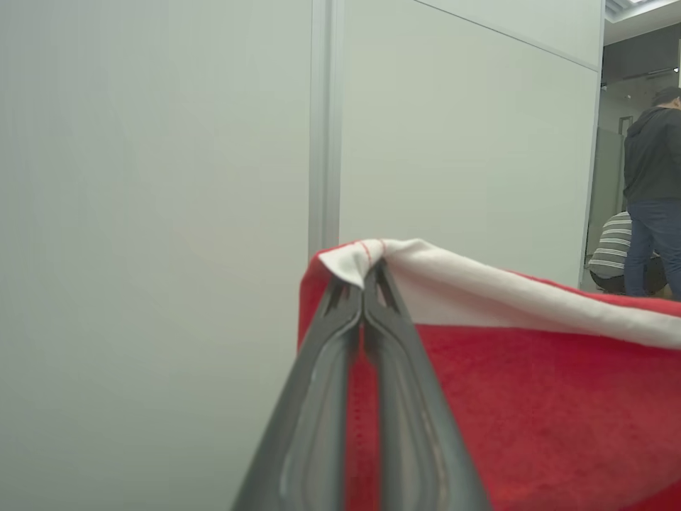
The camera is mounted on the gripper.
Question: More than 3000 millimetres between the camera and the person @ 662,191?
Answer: nope

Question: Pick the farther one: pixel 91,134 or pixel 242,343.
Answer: pixel 242,343

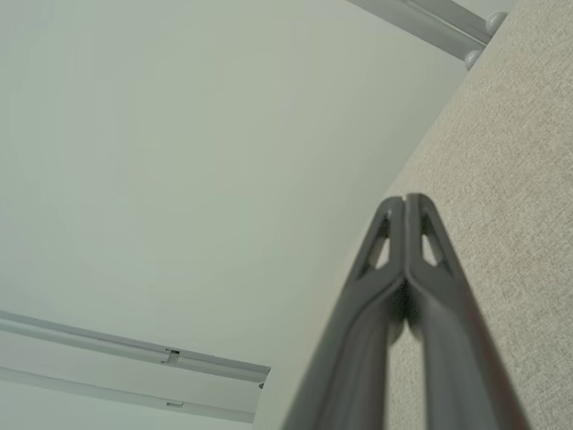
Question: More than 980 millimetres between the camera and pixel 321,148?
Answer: nope

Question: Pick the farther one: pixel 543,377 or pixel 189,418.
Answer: pixel 189,418

